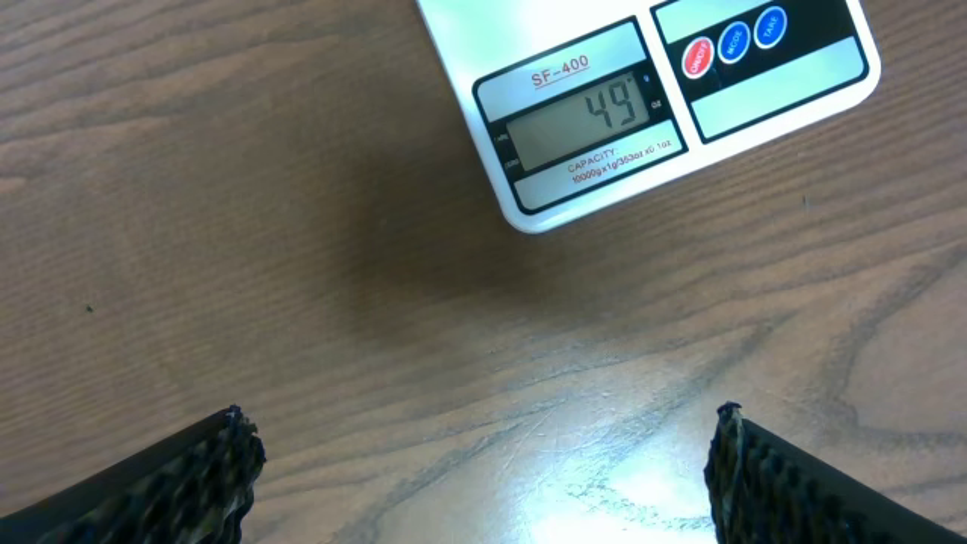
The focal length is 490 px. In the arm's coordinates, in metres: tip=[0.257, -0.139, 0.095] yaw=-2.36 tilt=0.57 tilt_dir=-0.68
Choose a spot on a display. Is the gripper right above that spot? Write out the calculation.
Display: at (586, 121)
Spot straight below the gripper: (499, 383)
Error right in the picture ≈ 0.033 m
Error up in the picture ≈ 0.100 m
Picture right, in the arm's axes = (cos(yaw), sin(yaw)) = (cos(-2.36), sin(-2.36)) = (-0.710, -0.704)
Picture up, in the arm's axes = (-sin(yaw), cos(yaw)) = (0.704, -0.710)
Move = error right × picture right + error up × picture up = 0.033 × (-0.710, -0.704) + 0.100 × (0.704, -0.710) = (0.047, -0.094) m
Target = tip + move = (0.257, -0.139) + (0.047, -0.094) = (0.304, -0.233) m
Distance to move = √(0.047² + (-0.094)²) = 0.105 m
Lined up (within 0.02 m)? 0.105 ≥ 0.02, so no
